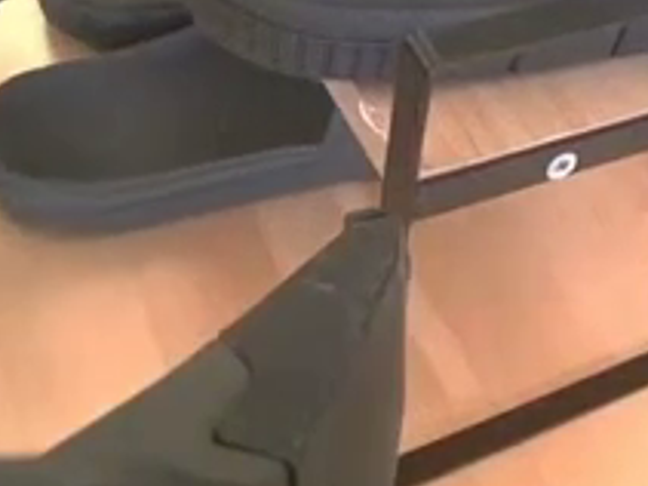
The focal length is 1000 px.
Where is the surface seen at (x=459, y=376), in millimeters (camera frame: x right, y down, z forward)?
(47, 45, 345)

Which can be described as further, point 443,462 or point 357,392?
point 443,462

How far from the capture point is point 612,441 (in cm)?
32.9

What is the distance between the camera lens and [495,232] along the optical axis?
1.273 feet

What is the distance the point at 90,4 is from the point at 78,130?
8.4 cm

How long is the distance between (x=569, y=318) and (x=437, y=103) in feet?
0.589

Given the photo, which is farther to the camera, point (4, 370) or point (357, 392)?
point (4, 370)

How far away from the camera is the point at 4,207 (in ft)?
1.241

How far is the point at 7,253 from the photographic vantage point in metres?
0.377

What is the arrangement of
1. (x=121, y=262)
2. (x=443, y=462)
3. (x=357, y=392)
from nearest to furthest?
(x=357, y=392) → (x=443, y=462) → (x=121, y=262)

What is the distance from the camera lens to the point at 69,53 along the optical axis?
45.0 cm

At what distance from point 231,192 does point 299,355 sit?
0.307 metres

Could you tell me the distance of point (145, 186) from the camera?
36.4 centimetres

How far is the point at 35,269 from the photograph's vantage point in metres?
0.373

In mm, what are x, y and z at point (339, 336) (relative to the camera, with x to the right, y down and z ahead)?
(1, 7, 79)

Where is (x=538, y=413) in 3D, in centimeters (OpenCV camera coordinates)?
(7.2, 5.6, 33.6)

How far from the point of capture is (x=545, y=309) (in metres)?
0.364

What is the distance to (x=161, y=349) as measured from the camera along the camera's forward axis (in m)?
0.350

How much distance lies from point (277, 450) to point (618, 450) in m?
0.286

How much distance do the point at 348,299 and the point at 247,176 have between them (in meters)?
0.291

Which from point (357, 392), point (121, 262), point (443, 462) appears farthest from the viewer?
point (121, 262)

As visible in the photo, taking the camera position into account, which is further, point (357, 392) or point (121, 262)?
point (121, 262)

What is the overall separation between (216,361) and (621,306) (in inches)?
12.32
